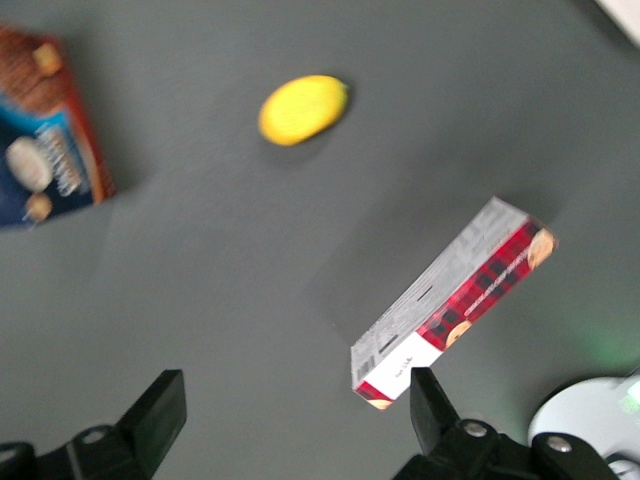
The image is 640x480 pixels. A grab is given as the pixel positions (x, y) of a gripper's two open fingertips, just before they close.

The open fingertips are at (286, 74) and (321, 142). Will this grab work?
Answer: Yes

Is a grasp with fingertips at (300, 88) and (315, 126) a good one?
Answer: No

